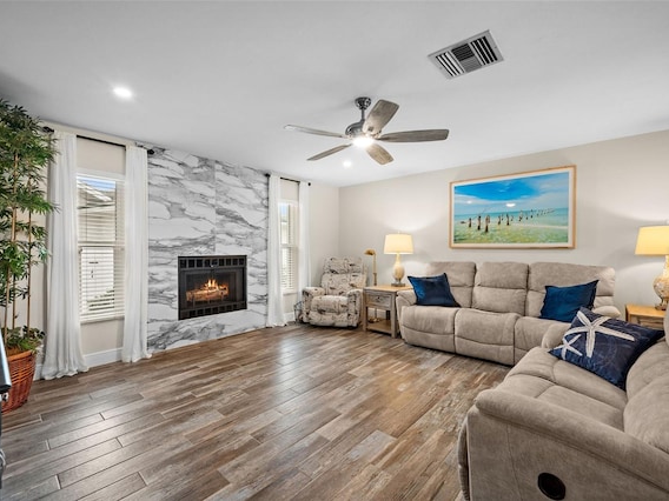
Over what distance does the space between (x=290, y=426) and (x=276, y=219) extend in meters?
3.42

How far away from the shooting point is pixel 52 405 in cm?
253

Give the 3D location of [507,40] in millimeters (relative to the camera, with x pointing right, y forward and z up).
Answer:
(1027, 1944, 1253)

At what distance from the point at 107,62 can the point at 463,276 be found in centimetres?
422

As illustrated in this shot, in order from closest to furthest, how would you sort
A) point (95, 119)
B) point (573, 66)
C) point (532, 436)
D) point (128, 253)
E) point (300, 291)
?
point (532, 436) < point (573, 66) < point (95, 119) < point (128, 253) < point (300, 291)

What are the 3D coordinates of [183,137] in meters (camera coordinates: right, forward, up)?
(-1.67, 3.57, 1.25)

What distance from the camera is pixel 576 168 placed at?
151 inches

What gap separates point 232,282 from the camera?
477 cm

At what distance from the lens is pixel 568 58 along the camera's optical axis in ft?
6.98

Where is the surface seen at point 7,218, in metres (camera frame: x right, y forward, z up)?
(-2.81, 2.76, 0.28)

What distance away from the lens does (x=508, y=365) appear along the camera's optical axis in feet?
11.1

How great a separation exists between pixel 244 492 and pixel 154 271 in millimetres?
2997

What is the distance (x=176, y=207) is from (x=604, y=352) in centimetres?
437

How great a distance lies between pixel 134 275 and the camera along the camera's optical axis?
3643 millimetres

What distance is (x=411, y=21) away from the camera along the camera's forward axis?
5.84ft

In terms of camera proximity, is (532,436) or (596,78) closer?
(532,436)

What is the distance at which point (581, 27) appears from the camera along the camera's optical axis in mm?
1842

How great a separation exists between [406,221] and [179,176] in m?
3.41

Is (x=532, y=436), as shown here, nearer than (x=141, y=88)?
Yes

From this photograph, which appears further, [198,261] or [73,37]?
[198,261]

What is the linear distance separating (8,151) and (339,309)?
3.95 metres

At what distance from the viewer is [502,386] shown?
75.0 inches

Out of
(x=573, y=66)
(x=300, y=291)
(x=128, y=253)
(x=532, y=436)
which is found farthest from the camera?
(x=300, y=291)
